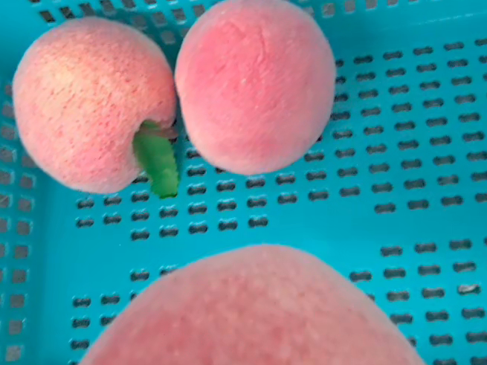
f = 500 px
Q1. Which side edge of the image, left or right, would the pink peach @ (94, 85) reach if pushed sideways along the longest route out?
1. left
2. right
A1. 2

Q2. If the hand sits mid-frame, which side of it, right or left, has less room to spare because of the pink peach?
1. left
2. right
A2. 1

